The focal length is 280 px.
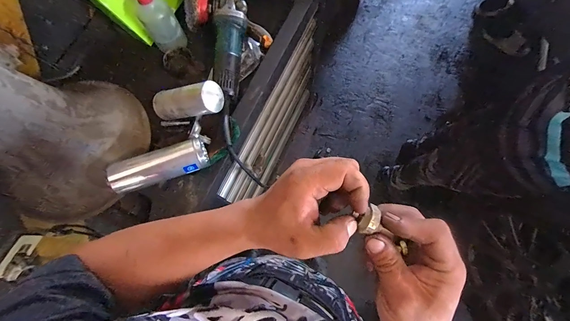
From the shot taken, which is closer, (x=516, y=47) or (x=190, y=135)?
(x=190, y=135)

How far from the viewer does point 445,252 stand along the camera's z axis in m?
0.229

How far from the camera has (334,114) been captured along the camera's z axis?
1509 mm

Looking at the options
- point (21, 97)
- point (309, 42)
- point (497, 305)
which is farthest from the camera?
point (497, 305)

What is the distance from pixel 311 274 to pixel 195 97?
35.7 centimetres

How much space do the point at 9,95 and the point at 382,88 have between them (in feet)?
5.019

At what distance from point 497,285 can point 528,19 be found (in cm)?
135.1

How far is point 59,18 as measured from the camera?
60.1cm

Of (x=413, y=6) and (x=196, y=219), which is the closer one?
(x=196, y=219)

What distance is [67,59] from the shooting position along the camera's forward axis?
25.11 inches

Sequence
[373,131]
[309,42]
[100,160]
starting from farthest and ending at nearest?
1. [373,131]
2. [309,42]
3. [100,160]

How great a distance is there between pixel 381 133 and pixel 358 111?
0.171 meters

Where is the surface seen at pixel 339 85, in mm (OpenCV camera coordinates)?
(308, -419, 1551)

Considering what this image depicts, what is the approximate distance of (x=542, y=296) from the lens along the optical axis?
887mm

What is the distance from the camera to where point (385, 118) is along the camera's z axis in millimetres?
1508

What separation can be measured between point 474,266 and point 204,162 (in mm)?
1260

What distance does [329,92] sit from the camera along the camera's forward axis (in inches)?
60.69

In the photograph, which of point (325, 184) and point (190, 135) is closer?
point (325, 184)

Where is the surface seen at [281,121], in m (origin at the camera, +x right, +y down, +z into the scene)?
(-0.011, -0.132, 0.938)

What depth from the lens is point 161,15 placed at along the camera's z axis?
1.795 feet

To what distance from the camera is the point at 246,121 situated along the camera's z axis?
584 mm

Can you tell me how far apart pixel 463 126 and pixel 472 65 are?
434 millimetres

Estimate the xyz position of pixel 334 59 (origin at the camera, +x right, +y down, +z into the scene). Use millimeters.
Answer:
(288, -582, 1591)
